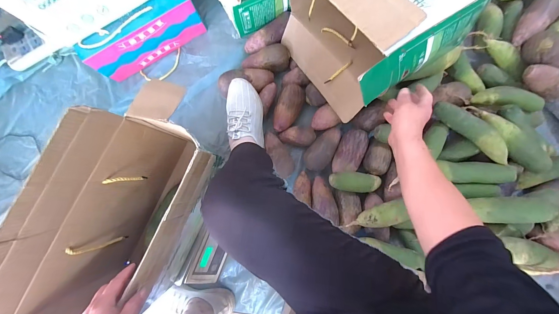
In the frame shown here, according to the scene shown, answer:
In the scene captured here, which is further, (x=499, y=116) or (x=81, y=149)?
(x=499, y=116)

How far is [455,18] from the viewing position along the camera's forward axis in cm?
44.2

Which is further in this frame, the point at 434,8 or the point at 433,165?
the point at 434,8

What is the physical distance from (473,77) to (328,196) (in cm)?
55.7

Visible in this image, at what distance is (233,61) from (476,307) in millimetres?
777

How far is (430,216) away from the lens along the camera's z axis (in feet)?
1.063

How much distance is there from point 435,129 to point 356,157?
8.21 inches

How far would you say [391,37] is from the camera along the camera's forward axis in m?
0.422

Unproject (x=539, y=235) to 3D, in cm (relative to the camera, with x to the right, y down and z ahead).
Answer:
(68.3, 20.8, 61.8)

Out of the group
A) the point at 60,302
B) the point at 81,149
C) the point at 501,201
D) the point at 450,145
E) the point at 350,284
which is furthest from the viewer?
the point at 450,145

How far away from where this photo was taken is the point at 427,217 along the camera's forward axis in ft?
1.069

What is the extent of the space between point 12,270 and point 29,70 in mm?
811

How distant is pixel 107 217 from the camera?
0.445 metres

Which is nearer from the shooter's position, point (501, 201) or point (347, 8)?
point (347, 8)

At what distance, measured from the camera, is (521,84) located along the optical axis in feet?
2.211

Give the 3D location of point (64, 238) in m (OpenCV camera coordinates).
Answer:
(-0.336, 0.127, 0.367)

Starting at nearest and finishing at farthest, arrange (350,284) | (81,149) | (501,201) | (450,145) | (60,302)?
(81,149) → (350,284) → (60,302) → (501,201) → (450,145)

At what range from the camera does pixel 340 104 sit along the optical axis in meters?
0.606

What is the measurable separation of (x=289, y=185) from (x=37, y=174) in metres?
0.535

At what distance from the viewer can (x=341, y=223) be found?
0.658 meters

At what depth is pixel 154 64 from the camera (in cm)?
77.2

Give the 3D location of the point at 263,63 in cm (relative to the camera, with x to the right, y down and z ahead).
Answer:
(-4.8, -27.8, 70.0)

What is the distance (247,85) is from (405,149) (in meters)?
0.420
